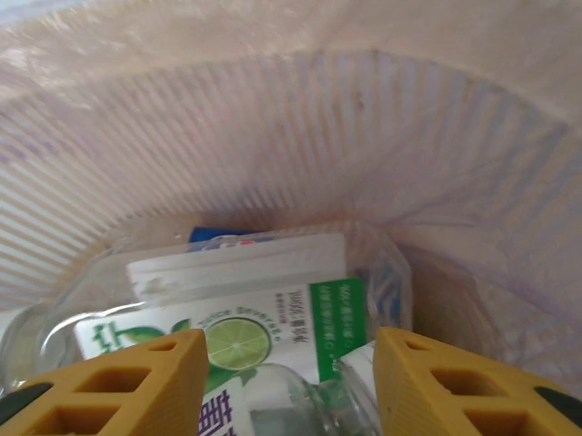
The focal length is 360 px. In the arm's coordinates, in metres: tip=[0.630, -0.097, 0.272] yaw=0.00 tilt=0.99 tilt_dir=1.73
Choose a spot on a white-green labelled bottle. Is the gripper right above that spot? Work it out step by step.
White-green labelled bottle: at (241, 318)
Where the gripper would land: (318, 363)
Offset right in the picture ≈ -0.024 m
Offset up in the picture ≈ 0.014 m
Picture right, in the arm's axes = (cos(yaw), sin(yaw)) = (cos(0.00), sin(0.00)) = (1.000, 0.000)
Picture up, in the arm's axes = (-sin(yaw), cos(yaw)) = (0.000, 1.000)
Move = offset right × picture right + offset up × picture up = -0.024 × (1.000, 0.000) + 0.014 × (0.000, 1.000) = (-0.024, 0.014) m
New position = tip + move = (0.630, -0.097) + (-0.024, 0.014) = (0.606, -0.083) m
Distance to move = √((-0.024)² + 0.014²) = 0.028 m
Lined up (within 0.02 m)? 0.028 ≥ 0.02, so no
